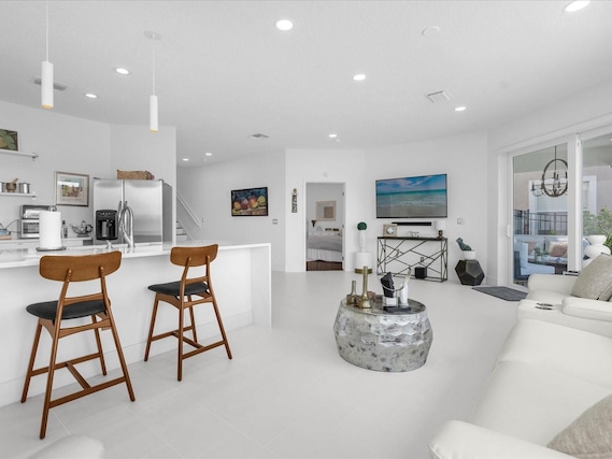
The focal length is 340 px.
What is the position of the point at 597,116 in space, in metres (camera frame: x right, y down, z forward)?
(3.50, -1.36, 4.15)

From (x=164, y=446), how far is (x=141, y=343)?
49.8 inches

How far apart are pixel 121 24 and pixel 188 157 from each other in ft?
19.1

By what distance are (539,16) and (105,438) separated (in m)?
4.21

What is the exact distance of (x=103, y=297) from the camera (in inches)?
81.6

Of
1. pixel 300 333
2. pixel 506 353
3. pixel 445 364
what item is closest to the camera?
pixel 506 353

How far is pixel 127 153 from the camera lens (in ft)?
18.1

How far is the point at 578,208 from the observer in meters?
4.55

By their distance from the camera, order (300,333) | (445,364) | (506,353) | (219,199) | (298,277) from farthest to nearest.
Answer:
(219,199)
(298,277)
(300,333)
(445,364)
(506,353)

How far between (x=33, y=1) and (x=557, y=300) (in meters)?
4.79

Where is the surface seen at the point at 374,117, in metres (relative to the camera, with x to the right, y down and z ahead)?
(1.08, -1.76, 5.34)

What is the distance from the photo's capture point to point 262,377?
8.25 feet

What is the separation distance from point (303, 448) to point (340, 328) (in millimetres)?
1128

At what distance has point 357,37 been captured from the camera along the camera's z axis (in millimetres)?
3002

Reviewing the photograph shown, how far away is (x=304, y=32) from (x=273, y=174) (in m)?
4.96

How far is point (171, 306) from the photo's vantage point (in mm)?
3051

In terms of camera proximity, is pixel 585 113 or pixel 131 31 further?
pixel 585 113

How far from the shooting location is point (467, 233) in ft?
21.4

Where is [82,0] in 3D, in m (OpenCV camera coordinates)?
(-1.65, -1.68, 2.44)

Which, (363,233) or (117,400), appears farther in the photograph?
(363,233)

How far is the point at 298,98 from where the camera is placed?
14.7 ft

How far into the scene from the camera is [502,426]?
4.09ft

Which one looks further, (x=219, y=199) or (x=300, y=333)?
(x=219, y=199)
